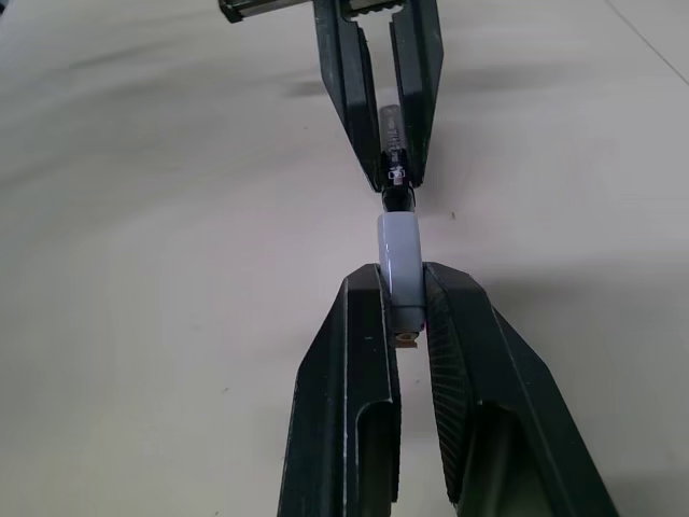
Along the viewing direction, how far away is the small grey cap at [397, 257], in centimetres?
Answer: roughly 9.4 centimetres
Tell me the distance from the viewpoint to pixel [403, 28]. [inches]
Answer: roughly 5.2 inches
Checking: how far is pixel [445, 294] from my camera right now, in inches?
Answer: roughly 3.0 inches
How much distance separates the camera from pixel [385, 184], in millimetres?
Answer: roughly 129 millimetres
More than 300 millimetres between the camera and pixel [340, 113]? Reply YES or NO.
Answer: NO
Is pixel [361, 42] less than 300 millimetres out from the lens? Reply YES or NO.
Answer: YES
